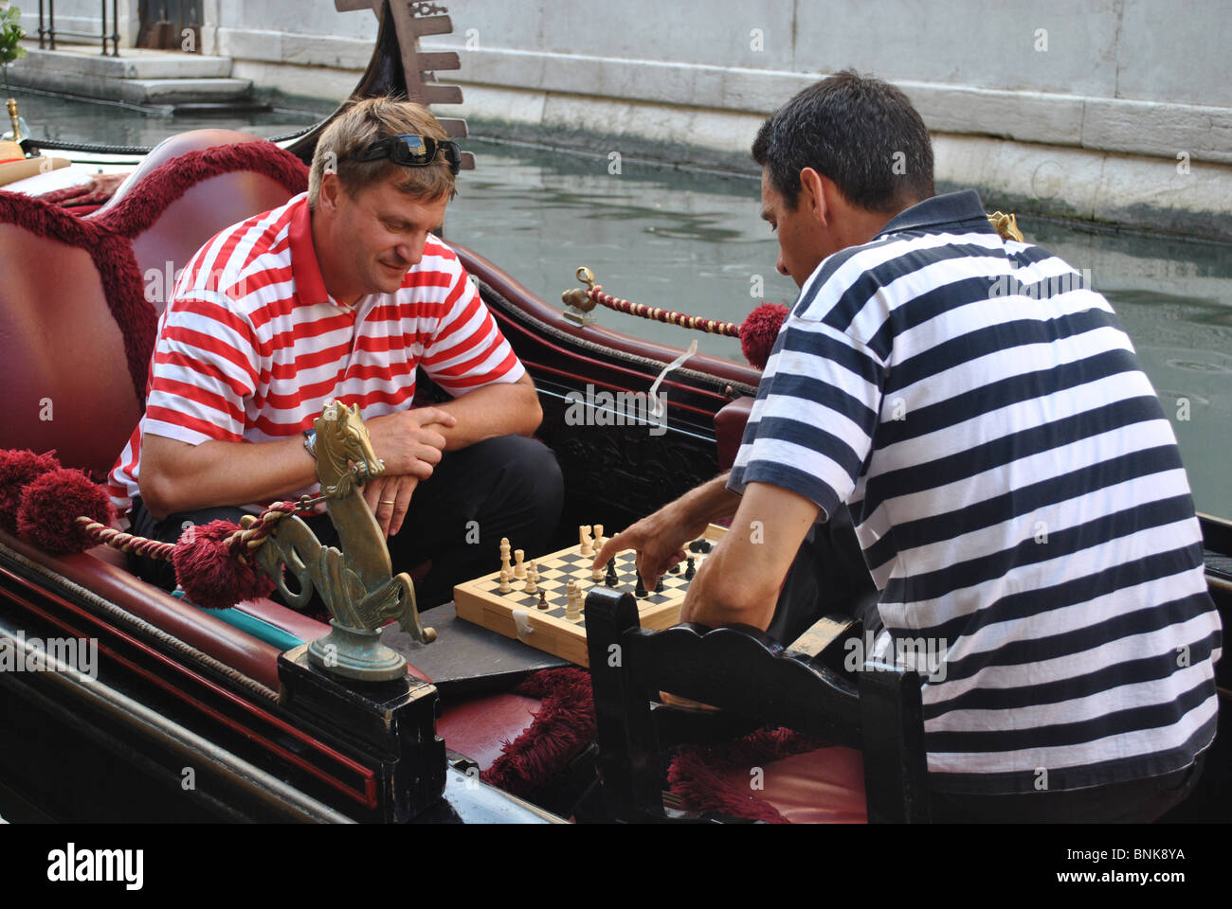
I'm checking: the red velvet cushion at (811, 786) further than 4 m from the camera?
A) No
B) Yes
A) No
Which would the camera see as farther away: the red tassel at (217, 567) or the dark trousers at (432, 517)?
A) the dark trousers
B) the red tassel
A) the dark trousers
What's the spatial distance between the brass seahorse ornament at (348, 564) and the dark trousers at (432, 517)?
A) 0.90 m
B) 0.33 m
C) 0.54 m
A) 0.90 m
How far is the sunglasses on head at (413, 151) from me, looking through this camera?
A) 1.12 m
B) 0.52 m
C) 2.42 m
C) 2.42 m
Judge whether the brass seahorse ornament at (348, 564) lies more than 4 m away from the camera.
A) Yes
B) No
B) No
